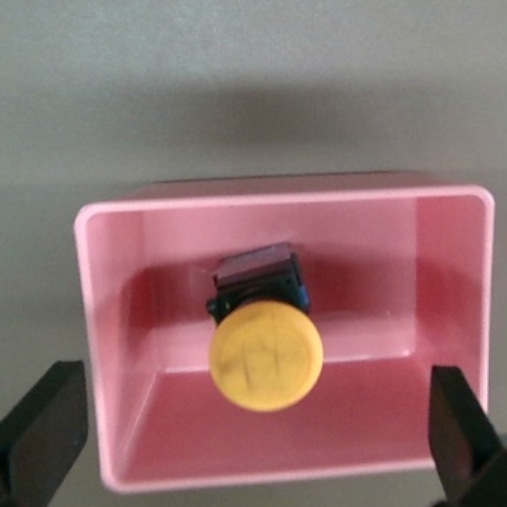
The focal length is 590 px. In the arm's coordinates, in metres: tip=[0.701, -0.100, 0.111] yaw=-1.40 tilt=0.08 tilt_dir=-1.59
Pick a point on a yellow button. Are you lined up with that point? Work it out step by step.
Yellow button: pixel (265, 347)
Going straight down, the gripper lands at: (260, 335)
Offset right in the picture ~ 0.001 m
Offset up in the picture ~ -0.004 m
Picture right, in the arm's axes = (cos(yaw), sin(yaw)) = (cos(-1.40), sin(-1.40)) = (0.170, -0.985)
Picture up, in the arm's axes = (-sin(yaw), cos(yaw)) = (0.985, 0.170)
Move = offset right * picture right + offset up * picture up = 0.001 * (0.170, -0.985) + (-0.004) * (0.985, 0.170) = (-0.004, -0.002) m
Goal = tip + move = (0.701, -0.100) + (-0.004, -0.002) = (0.697, -0.102) m
Distance to move = sqrt((-0.004)**2 + (-0.002)**2) = 0.004 m
Lined up (within 0.02 m)? 0.004 < 0.02, so yes
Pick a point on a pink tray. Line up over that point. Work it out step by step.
Pink tray: pixel (394, 247)
Going straight down, the gripper lands at: (260, 335)
Offset right in the picture ~ 0.066 m
Offset up in the picture ~ 0.005 m
Picture right, in the arm's axes = (cos(yaw), sin(yaw)) = (cos(-1.40), sin(-1.40)) = (0.170, -0.985)
Picture up, in the arm's axes = (-sin(yaw), cos(yaw)) = (0.985, 0.170)
Move = offset right * picture right + offset up * picture up = 0.066 * (0.170, -0.985) + 0.005 * (0.985, 0.170) = (0.016, -0.064) m
Goal = tip + move = (0.701, -0.100) + (0.016, -0.064) = (0.717, -0.164) m
Distance to move = sqrt(0.016**2 + (-0.064)**2) = 0.066 m
Already lined up (within 0.02 m)? 0.066 >= 0.02, so no
